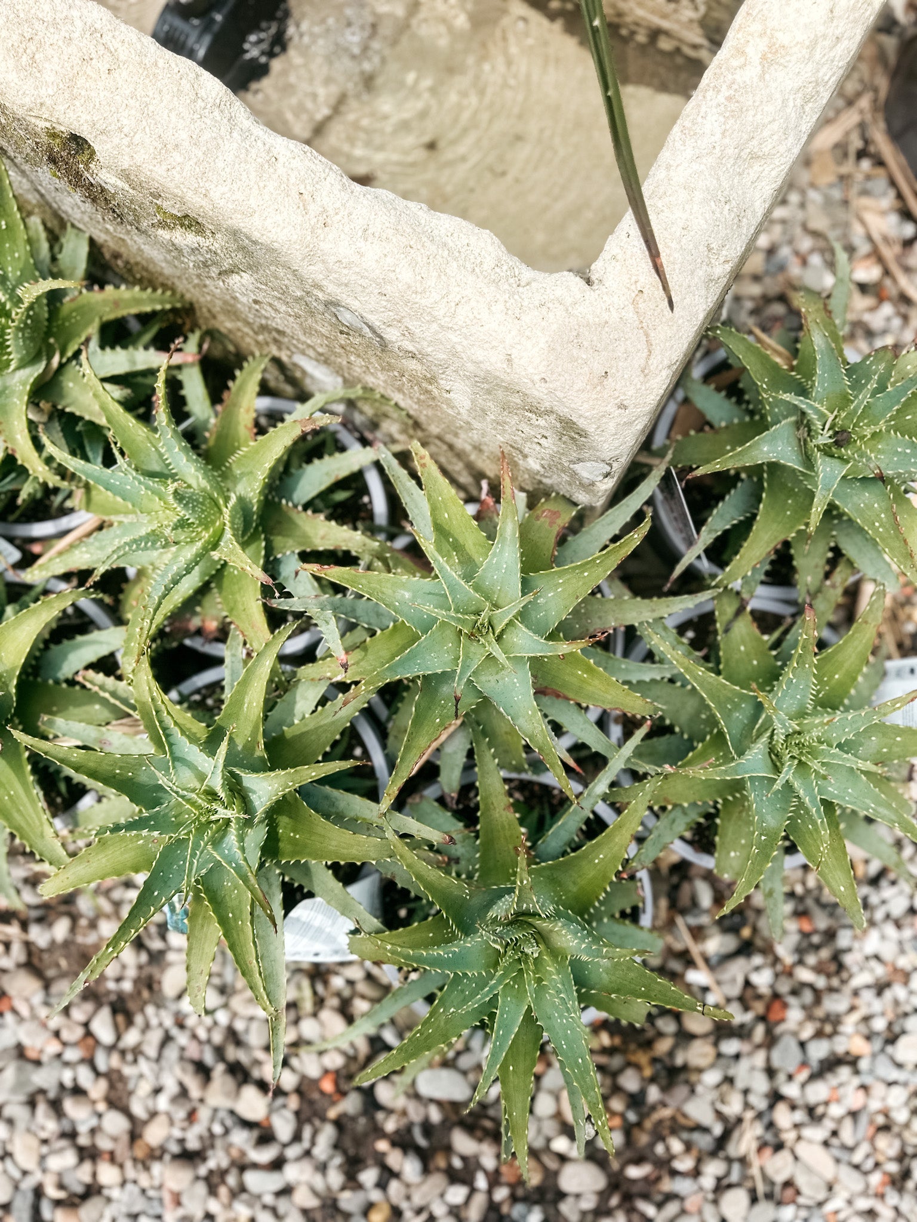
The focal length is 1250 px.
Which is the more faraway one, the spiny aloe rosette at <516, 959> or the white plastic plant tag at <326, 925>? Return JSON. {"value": "white plastic plant tag"}
